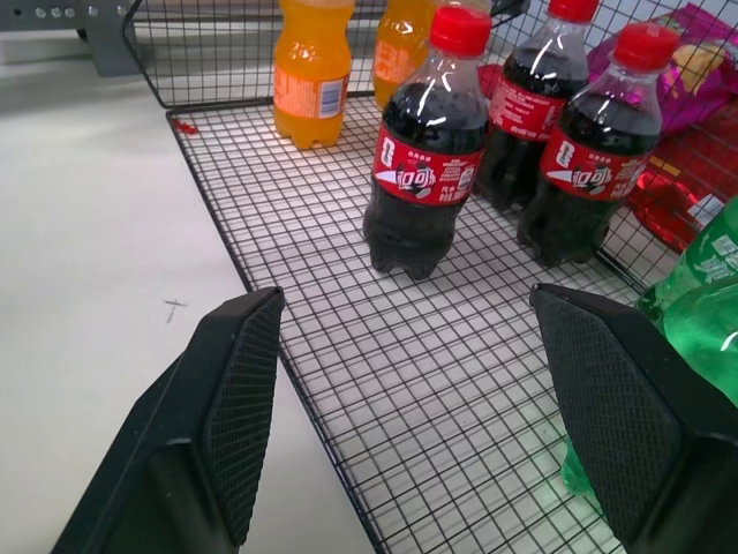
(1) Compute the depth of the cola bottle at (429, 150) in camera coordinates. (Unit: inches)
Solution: 9.6
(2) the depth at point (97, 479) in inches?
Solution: 2.2
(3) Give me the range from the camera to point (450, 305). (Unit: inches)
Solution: 11.9
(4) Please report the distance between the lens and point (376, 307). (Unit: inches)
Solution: 11.5
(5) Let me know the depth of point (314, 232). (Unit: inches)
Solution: 13.1
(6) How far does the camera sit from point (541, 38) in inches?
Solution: 12.1
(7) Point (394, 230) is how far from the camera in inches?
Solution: 11.1
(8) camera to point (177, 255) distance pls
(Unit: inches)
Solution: 11.5
